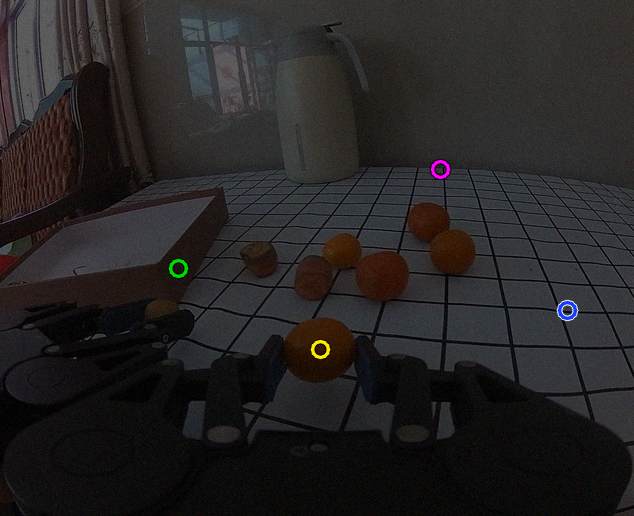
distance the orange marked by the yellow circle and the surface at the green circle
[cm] ~19.9 centimetres
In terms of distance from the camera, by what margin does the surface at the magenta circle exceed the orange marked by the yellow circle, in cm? ~40.9 centimetres
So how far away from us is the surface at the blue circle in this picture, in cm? ~18.7 centimetres
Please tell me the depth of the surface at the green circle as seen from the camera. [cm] ~27.5 centimetres
